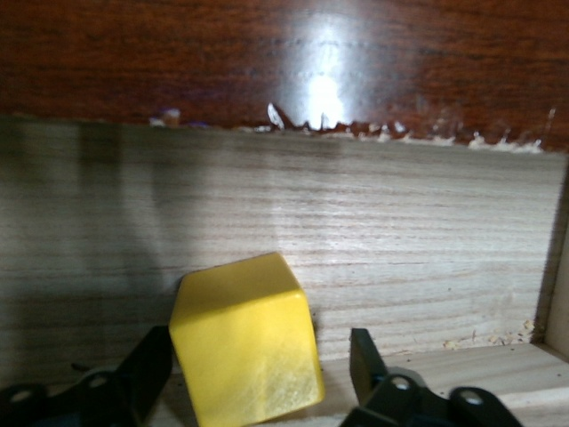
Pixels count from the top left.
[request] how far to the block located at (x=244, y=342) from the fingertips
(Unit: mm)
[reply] 42
